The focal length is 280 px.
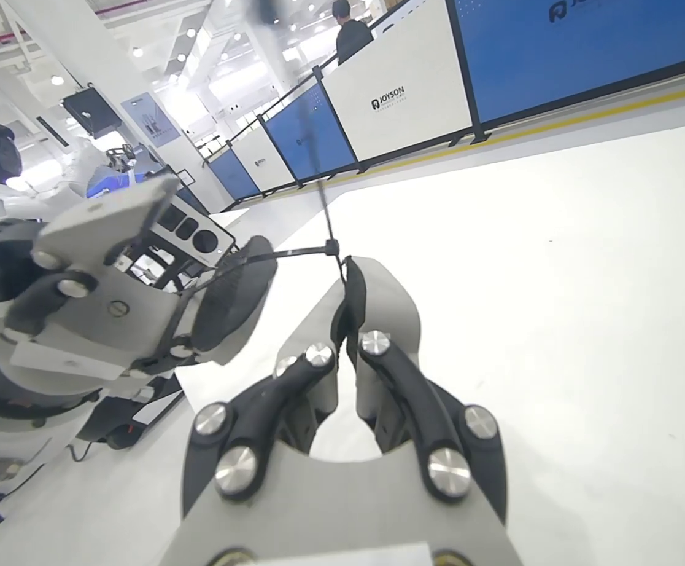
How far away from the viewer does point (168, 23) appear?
4025 mm

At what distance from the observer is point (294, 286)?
1.565 ft

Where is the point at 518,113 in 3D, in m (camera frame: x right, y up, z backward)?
(1.319, 1.267, -1.901)

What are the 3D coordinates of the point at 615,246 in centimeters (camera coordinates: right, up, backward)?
(24.9, 3.3, -22.7)

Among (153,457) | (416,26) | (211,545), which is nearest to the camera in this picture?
(211,545)

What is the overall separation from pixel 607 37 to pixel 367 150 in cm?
199.6

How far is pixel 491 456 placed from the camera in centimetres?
6.3

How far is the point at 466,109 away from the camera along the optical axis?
2.12 m

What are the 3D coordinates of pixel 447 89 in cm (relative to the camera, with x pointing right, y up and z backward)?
(86.0, 156.9, -210.6)

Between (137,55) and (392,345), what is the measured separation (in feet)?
19.56

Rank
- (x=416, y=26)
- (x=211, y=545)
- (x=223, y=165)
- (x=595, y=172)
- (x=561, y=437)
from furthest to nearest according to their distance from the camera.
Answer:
(x=223, y=165)
(x=416, y=26)
(x=595, y=172)
(x=561, y=437)
(x=211, y=545)

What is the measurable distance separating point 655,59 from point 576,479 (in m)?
2.37

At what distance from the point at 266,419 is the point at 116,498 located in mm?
1891

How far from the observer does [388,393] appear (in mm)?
81

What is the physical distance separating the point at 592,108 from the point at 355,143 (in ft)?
6.71

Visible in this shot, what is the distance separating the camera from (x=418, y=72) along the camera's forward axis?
7.085 ft

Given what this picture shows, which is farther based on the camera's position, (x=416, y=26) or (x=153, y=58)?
(x=153, y=58)

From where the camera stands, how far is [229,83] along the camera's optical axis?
4.75 m

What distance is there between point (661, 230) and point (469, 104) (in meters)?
2.43

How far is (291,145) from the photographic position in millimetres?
3523

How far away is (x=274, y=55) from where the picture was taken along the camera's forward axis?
4690mm

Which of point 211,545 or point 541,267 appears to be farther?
point 541,267

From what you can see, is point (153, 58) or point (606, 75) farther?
point (153, 58)
